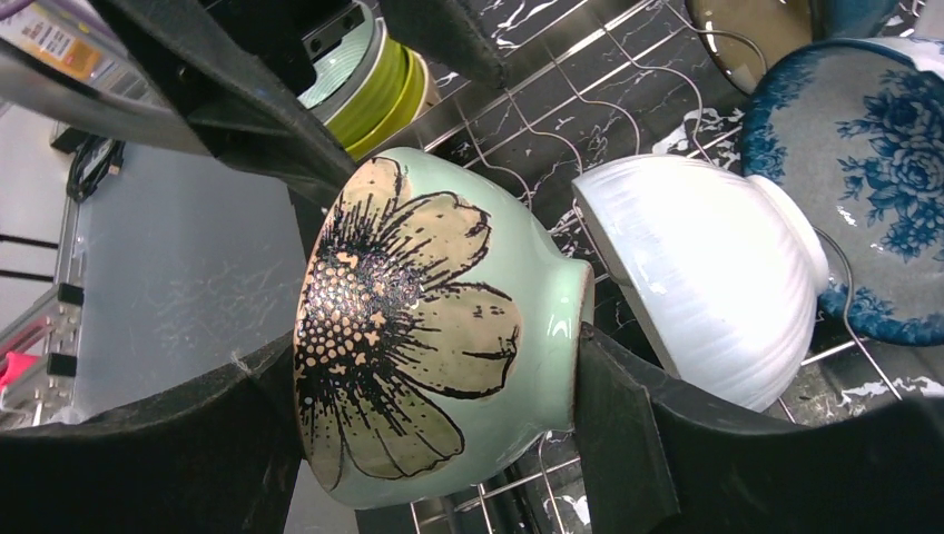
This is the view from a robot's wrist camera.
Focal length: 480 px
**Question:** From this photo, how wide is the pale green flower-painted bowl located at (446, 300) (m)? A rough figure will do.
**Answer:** 0.07 meters

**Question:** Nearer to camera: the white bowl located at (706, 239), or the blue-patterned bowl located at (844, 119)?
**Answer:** The white bowl

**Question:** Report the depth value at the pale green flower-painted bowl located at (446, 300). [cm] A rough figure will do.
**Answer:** 12 centimeters

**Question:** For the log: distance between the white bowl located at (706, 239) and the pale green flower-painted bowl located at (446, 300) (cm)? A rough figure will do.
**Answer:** 9 centimeters

